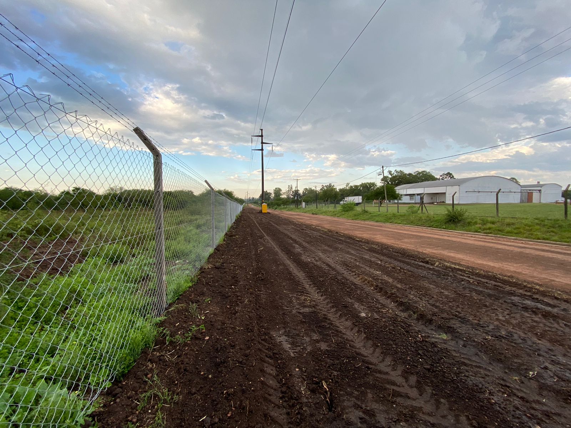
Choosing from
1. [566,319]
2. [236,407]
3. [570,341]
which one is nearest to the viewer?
[236,407]

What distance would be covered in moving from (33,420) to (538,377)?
3.64 metres

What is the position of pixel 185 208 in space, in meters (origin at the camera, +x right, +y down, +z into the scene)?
(-1.76, -0.10, 4.49)

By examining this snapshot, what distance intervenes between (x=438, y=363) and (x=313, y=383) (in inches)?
48.0

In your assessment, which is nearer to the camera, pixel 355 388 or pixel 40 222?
pixel 40 222

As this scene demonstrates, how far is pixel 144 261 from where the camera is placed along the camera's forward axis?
11.3ft

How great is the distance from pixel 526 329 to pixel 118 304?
459cm

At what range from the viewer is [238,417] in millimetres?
1728

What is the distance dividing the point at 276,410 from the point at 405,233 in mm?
11785

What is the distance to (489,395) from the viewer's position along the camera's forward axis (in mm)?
1952

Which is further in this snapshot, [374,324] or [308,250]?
[308,250]

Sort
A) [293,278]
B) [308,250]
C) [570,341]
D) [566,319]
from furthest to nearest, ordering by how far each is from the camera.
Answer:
[308,250]
[293,278]
[566,319]
[570,341]

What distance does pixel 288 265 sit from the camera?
5.95 m

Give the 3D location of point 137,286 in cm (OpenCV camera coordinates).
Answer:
(-219, 108, 375)

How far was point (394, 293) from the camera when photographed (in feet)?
13.2

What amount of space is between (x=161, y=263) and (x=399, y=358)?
2.72 m

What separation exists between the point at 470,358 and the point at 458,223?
13755 mm

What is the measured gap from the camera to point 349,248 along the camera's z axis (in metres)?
7.99

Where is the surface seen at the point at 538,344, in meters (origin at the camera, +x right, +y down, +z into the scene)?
(2.67, 1.37, 2.67)

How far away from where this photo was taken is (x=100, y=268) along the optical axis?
4180mm

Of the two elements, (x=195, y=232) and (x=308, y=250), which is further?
(x=308, y=250)

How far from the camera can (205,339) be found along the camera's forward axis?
2.66 metres

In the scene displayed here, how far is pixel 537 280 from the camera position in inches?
187
